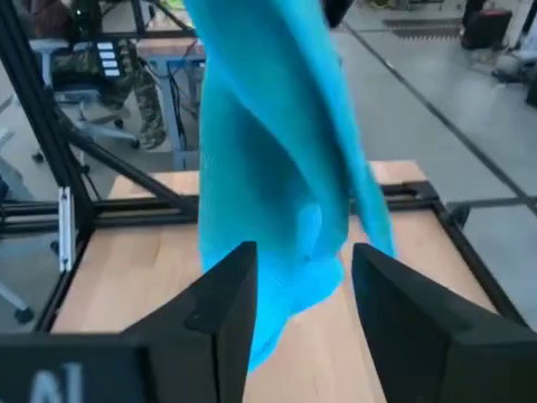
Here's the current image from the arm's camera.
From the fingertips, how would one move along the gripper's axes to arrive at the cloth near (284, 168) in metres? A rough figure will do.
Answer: left 0.01 meters, up 0.02 meters, forward 0.04 meters
